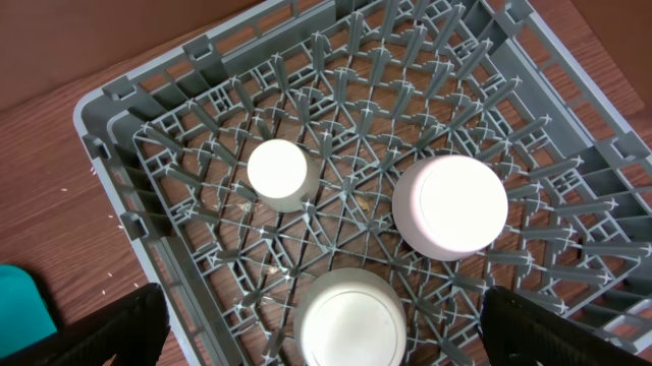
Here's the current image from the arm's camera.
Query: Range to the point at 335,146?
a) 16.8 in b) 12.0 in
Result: a
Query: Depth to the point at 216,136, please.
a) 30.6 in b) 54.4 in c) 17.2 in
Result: c
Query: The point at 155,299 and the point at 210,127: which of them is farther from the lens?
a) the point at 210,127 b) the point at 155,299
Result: a
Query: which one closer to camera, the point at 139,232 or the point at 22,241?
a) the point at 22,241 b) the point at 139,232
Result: b
